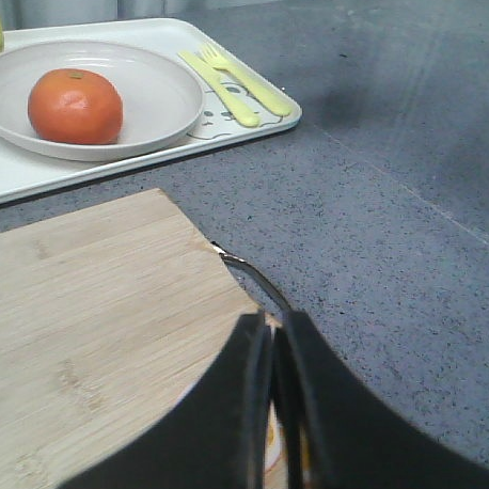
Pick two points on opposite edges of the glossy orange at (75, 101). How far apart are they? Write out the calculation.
True size ≈ 6.0 cm
Edges: (75, 69), (75, 143)
Apparent size = 143 - 69 = 74 px
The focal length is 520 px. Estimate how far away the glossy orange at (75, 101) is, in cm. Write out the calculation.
Distance = focal length * true size / apparent size = 520 * 6.0 / 74 = 42.2 cm
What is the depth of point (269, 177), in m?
0.458
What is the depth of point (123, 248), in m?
0.343
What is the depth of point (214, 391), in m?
0.084
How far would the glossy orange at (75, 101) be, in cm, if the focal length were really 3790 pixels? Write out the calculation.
Distance = focal length * true size / apparent size = 3790 * 6.0 / 74 = 307.3 cm
